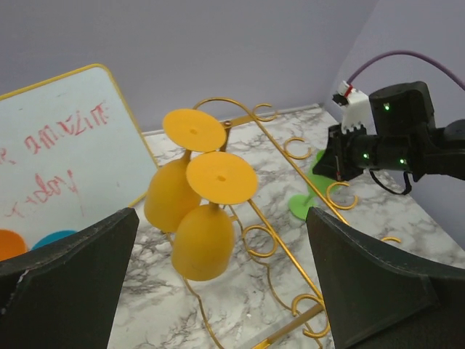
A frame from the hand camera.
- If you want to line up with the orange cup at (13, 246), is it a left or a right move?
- Left
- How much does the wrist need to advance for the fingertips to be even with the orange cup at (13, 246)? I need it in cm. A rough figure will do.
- Approximately 10 centimeters
